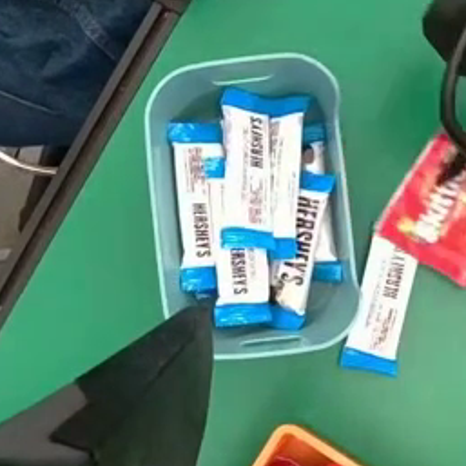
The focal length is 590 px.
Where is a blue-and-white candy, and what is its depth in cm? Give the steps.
Pixel: (378, 301)
Edges: (367, 371), (393, 245)
Apparent span = √((393 − 367)² + (371 − 245)²) = 129 px
Actual span ≈ 7.7 cm
Depth = focal length × actual span ÷ apparent span = 590 × 7.7 ÷ 129 = 35.2 cm
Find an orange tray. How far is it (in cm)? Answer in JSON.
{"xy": [298, 459], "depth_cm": 34.7}
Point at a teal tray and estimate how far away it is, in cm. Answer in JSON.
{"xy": [245, 66], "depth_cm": 31.4}
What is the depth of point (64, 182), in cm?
37.4
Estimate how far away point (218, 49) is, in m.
0.371
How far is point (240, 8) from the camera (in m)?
0.371
